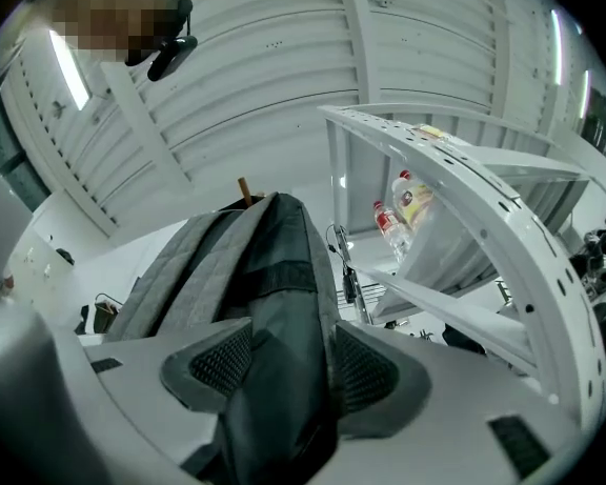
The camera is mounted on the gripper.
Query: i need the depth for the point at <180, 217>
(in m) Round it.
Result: around 1.68 meters
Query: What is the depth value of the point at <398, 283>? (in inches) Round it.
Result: around 10 inches
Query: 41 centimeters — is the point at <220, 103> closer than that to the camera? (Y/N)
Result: N
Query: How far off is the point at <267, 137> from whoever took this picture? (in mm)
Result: around 1269 millimeters
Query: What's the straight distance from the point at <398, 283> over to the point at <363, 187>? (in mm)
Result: around 457 millimeters
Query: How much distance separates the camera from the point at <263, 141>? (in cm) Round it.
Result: around 129 centimeters
